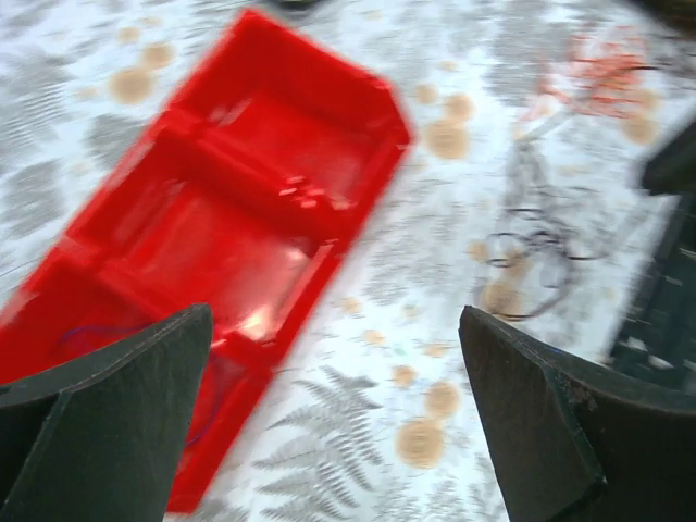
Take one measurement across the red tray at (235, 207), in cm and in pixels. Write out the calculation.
Physical size ≈ 17.7 cm
Edges: (99, 190), (307, 313)
Size in the image = sqrt((307 - 99)^2 + (313 - 190)^2) = 242 px
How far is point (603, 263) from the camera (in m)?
0.419
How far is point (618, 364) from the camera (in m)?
0.401
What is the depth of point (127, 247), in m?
0.362
